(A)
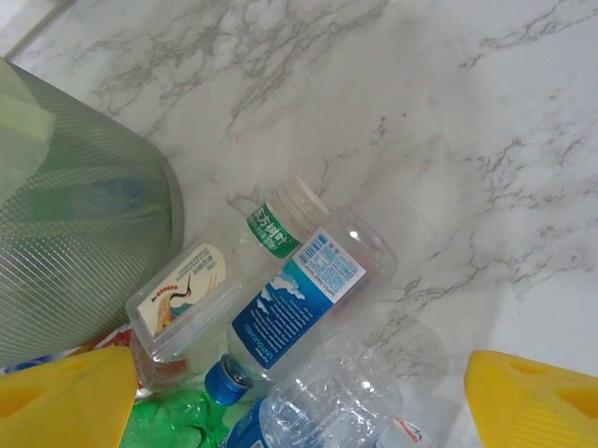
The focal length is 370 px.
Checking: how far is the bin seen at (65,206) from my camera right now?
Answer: 23.0 centimetres
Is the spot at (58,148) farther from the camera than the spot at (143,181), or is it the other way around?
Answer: the spot at (143,181)
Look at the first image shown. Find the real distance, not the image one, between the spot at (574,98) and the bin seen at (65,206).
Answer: 33.2 centimetres
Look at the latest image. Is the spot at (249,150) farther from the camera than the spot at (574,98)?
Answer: yes
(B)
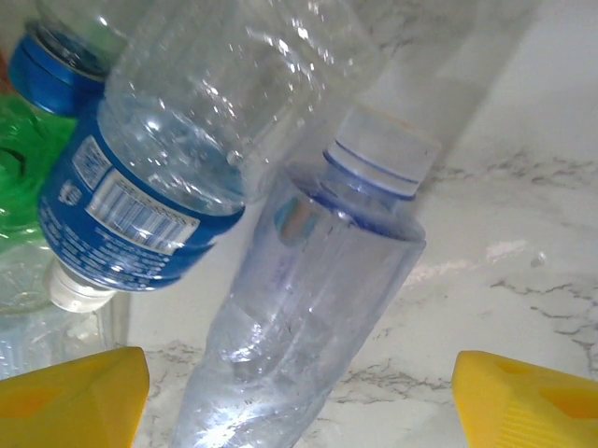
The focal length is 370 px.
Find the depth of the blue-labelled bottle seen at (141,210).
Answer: 11.1 centimetres
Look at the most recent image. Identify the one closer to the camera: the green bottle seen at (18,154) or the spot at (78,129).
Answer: the spot at (78,129)
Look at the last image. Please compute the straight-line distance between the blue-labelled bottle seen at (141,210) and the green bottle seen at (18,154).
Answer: 7.3 centimetres
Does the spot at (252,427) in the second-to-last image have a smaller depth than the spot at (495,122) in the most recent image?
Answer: no
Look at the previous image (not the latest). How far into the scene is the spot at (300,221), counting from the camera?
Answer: 24.9 centimetres
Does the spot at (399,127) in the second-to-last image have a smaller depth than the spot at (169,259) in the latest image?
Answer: no
